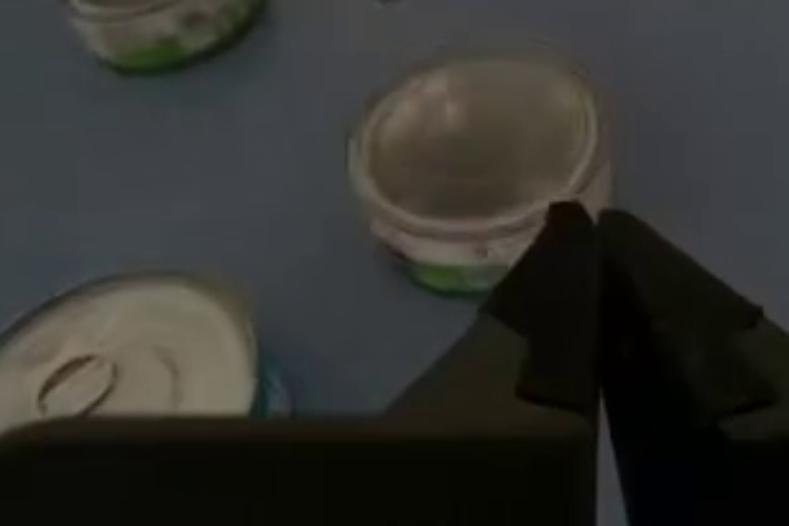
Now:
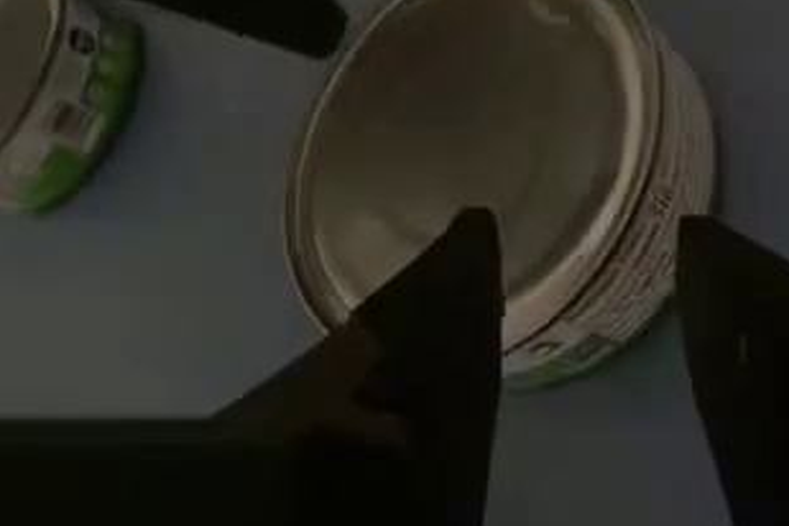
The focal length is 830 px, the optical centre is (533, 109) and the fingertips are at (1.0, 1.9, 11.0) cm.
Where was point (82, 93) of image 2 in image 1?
[216, 12]
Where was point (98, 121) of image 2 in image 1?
[210, 37]
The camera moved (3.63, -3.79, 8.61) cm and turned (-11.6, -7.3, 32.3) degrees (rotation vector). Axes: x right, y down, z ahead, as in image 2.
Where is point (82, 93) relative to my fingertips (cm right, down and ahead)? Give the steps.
In image 1: (216, 12)
Lens distortion: small
Without the rotation = (216, 12) rotated by (11.6, 7.3, -32.3) degrees = (274, 8)
Disparity in x = 274 − 82 = 192 px
Pixels from centre = 274 − 533 = -259 px
Depth = (focal length × move right − pixels from centre × move ahead) ÷ disparity = (830 × 3.63 − (-259) × 8.61) ÷ 192 = (3012.9 − (-2229.99)) ÷ 192 = 5242.89 ÷ 192 = 27.3 cm
Right of the camera ≈ -15.0 cm
Down from the camera ≈ -0.5 cm
From the fingertips = (right, down, depth) − fingertips = (-15.0, -0.5, 27.3) − (1.0, 1.9, 11.0) = (-16.0, -2.4, 16.3) cm
Between the fingers? no
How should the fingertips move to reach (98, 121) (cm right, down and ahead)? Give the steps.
In image 1: (210, 37)
Lens distortion: small
Without the rotation = (210, 37) rotated by (11.6, 7.3, -32.3) degrees = (283, 32)
Disparity in x = 283 − 98 = 185 px
Pixels from centre = 283 − 533 = -250 px
Depth = (focal length × move right − pixels from centre × move ahead) ÷ disparity = (830 × 3.63 − (-250) × 8.61) ÷ 185 = (3012.9 − (-2152.5)) ÷ 185 = 5165.4 ÷ 185 = 27.9 cm
Right of the camera ≈ -14.8 cm
Down from the camera ≈ 0.4 cm
From the fingertips = (right, down, depth) − fingertips = (-14.8, 0.4, 27.9) − (1.0, 1.9, 11.0) = (-15.8, -1.5, 16.9) cm
Between the fingers? no
